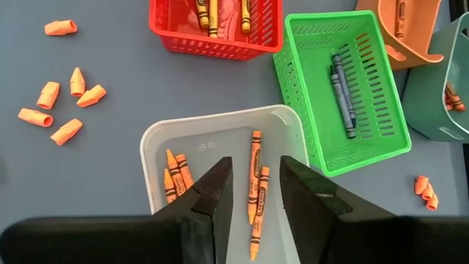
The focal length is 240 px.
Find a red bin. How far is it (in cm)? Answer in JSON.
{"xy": [185, 37], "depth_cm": 18.8}
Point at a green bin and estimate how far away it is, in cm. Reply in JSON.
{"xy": [323, 34], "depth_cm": 25.6}
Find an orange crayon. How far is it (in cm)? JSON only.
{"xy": [174, 173], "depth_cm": 21.8}
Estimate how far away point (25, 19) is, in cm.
20.7
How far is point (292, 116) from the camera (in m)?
0.198
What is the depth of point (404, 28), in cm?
32.8
